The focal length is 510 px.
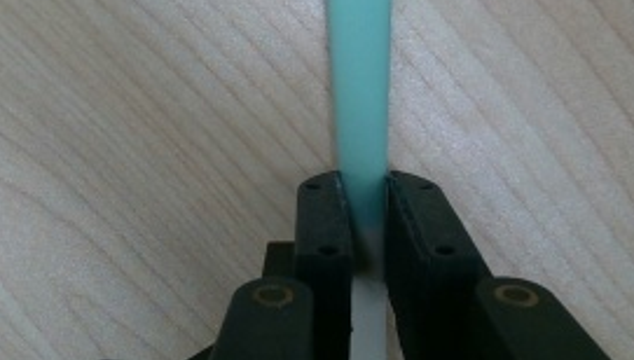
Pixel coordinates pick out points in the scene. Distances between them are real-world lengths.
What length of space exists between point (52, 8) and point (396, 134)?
75 mm

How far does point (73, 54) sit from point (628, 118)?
0.118 m

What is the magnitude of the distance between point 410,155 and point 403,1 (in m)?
0.032

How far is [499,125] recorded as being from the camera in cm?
10.9

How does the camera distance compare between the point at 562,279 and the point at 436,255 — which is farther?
the point at 562,279

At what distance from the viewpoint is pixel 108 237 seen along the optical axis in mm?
111

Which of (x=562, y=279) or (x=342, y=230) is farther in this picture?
(x=562, y=279)

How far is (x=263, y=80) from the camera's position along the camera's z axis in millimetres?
107

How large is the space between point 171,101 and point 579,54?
8.7 centimetres

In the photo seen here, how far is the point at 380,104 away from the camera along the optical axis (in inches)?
3.99

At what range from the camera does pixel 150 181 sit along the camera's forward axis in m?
0.109

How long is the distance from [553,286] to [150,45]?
0.336 feet

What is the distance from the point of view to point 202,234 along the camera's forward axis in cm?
11.1

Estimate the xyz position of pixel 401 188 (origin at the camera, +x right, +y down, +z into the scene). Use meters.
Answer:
(0.015, 0.001, 0.089)

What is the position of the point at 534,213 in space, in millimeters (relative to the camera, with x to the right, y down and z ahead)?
(48, 8, 112)

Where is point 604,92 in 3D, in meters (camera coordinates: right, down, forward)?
(0.062, -0.019, 0.108)

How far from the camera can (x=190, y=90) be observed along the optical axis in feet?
0.350

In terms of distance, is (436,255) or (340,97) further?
(340,97)

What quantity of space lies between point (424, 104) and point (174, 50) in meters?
0.054

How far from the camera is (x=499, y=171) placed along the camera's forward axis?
11.0cm

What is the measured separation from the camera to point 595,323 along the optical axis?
0.115 m
